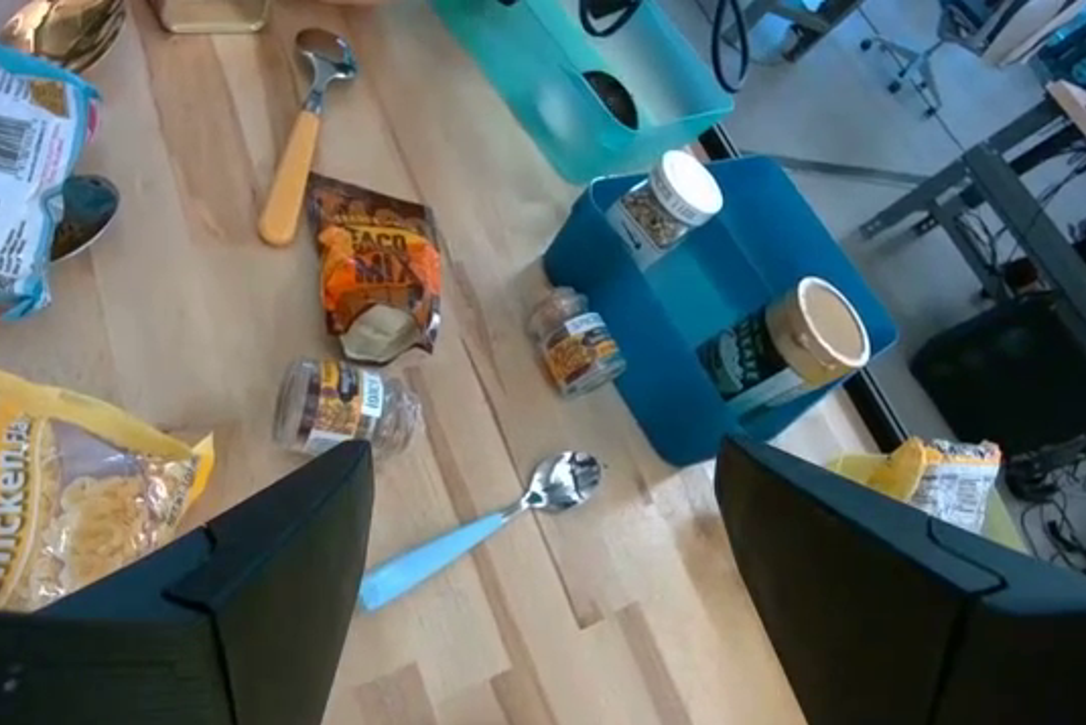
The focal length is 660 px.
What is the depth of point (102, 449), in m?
0.228
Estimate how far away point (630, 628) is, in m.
0.345
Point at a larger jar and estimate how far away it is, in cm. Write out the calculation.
Location: (342, 403)
Endpoints: (277, 407), (419, 407)
Size in the image = 419 - 277 = 142 px
True size ~ 6.1 cm
Distance from the camera = focal length * true size / size in the image = 660 * 6.1 / 142 = 28.4 cm
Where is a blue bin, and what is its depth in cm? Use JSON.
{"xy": [741, 260], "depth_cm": 58.2}
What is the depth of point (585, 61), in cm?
61.0
